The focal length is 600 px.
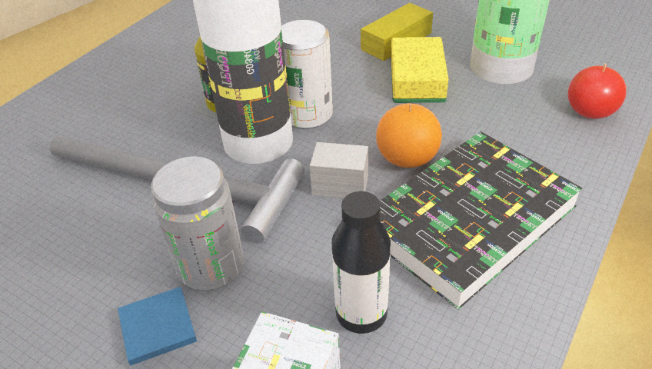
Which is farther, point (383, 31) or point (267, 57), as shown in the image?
point (383, 31)

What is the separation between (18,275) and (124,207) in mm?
128

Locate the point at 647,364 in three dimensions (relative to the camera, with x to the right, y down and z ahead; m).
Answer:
(0.805, 0.449, 1.513)

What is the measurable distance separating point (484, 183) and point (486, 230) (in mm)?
68

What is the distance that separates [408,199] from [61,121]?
485 millimetres

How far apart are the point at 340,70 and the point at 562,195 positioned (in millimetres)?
374

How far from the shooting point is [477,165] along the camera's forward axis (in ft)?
2.198

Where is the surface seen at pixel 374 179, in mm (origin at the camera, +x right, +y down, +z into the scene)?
(57, -6, 702)

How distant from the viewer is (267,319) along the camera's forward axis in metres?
0.476

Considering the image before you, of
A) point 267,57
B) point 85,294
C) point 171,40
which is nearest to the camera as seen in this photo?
point 85,294

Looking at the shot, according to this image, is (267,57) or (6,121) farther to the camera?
(6,121)

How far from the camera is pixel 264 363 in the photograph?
0.448 metres

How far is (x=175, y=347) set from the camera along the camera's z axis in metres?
0.548

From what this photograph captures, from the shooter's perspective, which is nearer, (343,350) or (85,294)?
(343,350)

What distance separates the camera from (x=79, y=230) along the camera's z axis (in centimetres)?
66.4

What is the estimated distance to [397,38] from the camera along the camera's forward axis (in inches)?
33.78

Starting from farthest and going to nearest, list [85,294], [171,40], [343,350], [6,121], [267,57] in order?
[171,40] → [6,121] → [267,57] → [85,294] → [343,350]

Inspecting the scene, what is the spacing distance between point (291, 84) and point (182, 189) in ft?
0.831

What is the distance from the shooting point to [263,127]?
697mm

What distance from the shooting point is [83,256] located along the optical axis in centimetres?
63.6

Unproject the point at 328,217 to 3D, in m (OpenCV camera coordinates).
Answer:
(0.003, 0.037, 0.661)

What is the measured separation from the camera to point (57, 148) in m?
0.738

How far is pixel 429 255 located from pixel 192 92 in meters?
0.438
